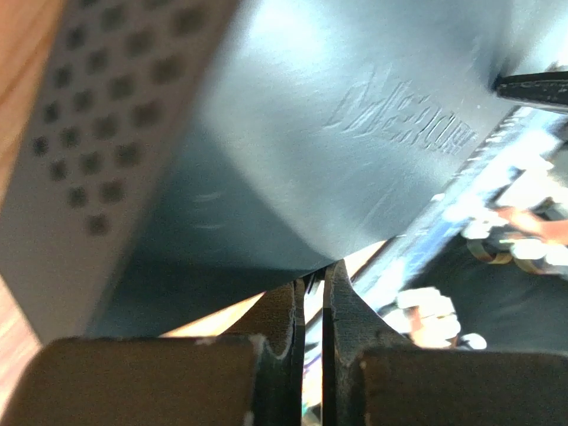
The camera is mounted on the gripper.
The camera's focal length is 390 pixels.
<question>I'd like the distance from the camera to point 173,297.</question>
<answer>Judging by eye, point 173,297 is 7.3 centimeters from the camera.</answer>
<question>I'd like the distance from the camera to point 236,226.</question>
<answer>Judging by eye, point 236,226 is 7.1 centimeters from the camera.</answer>
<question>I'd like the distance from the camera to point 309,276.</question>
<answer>Judging by eye, point 309,276 is 11.3 centimeters from the camera.</answer>
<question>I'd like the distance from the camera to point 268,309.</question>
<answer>Judging by eye, point 268,309 is 9.1 centimeters from the camera.</answer>
